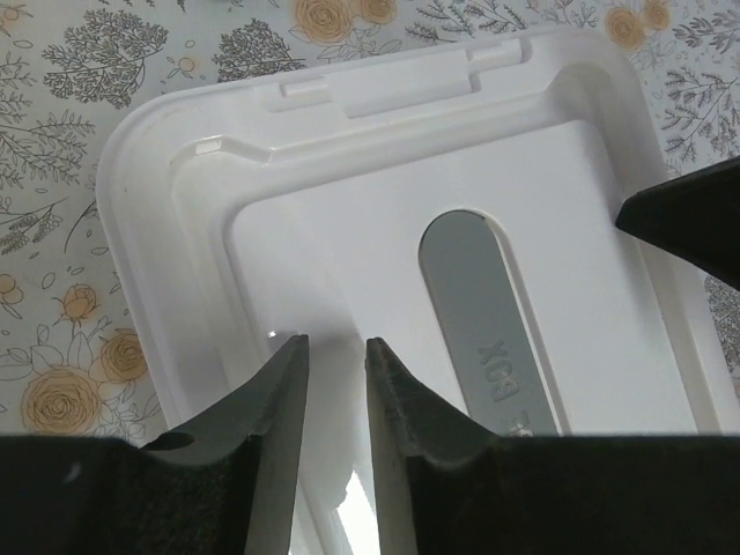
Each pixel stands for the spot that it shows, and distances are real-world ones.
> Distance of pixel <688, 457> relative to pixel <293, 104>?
150 millimetres
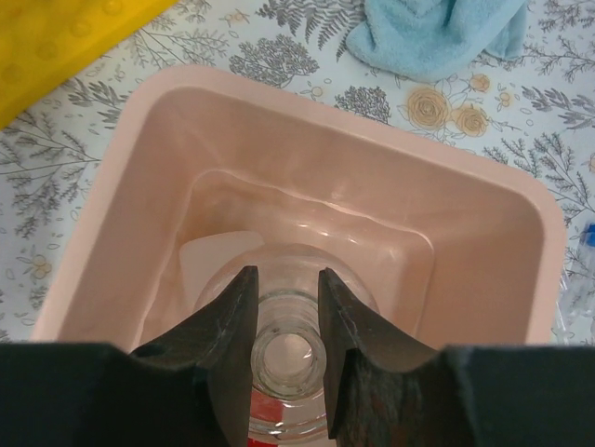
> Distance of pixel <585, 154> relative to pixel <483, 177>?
249 millimetres
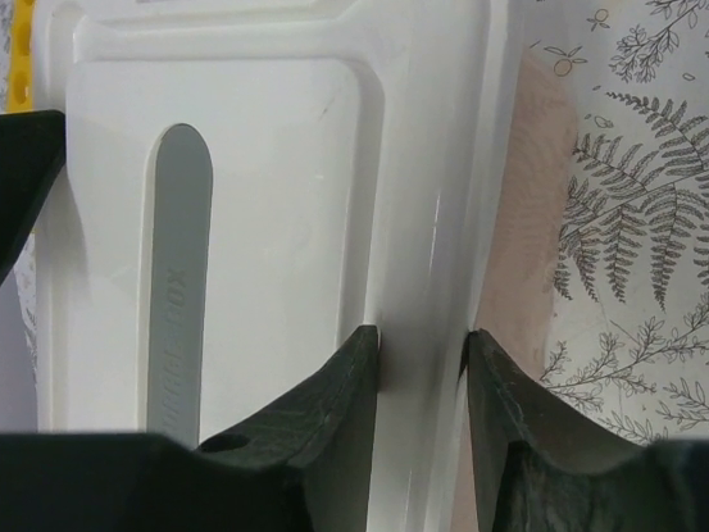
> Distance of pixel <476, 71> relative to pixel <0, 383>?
718 millimetres
